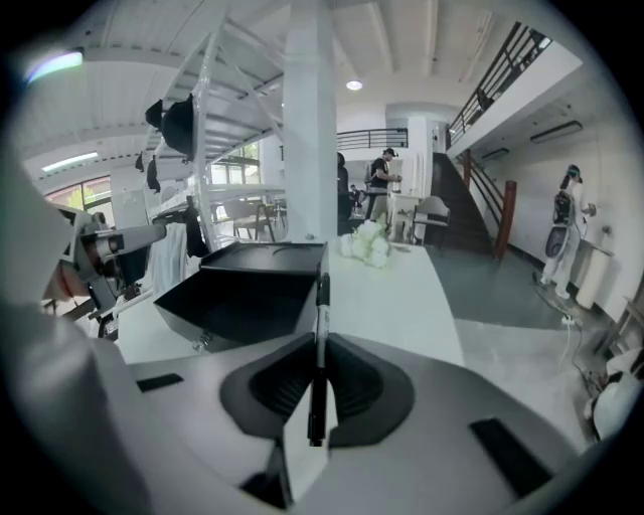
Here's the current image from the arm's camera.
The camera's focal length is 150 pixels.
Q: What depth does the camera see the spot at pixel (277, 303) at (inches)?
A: Approximately 10.2in
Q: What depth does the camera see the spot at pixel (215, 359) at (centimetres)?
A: Approximately 5.6cm
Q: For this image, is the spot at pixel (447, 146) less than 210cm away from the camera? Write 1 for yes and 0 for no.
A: 0
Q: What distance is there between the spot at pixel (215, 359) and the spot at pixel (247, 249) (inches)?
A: Approximately 12.2in
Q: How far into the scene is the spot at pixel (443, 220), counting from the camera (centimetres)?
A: Approximately 182.3cm
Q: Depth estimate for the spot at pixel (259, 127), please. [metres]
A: Approximately 0.752m
